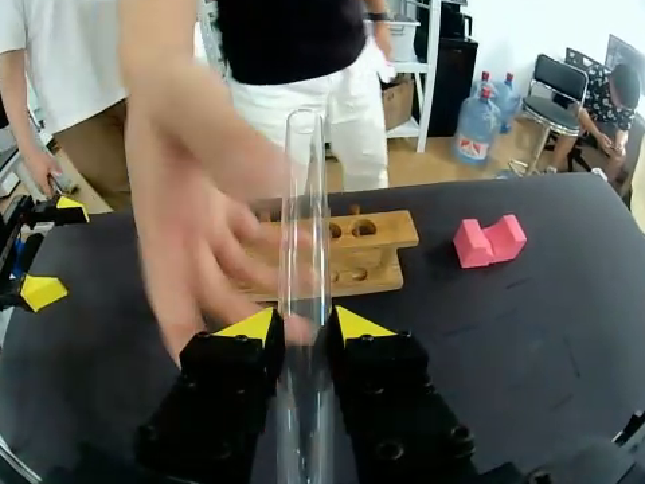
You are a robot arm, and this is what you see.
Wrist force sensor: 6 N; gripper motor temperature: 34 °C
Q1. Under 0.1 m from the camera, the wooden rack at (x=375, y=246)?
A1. No.

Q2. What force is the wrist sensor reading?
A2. 6 N

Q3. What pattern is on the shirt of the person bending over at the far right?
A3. Light print on black

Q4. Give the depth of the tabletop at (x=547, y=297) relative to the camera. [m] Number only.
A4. 0.263

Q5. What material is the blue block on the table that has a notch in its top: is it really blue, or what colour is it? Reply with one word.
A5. Pink

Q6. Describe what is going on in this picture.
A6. A gripper with yellow tips holds a clear glass tube upright over a dark table while a person's hand reaches in beside it.

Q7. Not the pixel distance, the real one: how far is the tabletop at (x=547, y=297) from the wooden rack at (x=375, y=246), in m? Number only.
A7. 0.246

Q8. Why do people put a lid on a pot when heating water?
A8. A lid keeps the heat in, so the water boils sooner.

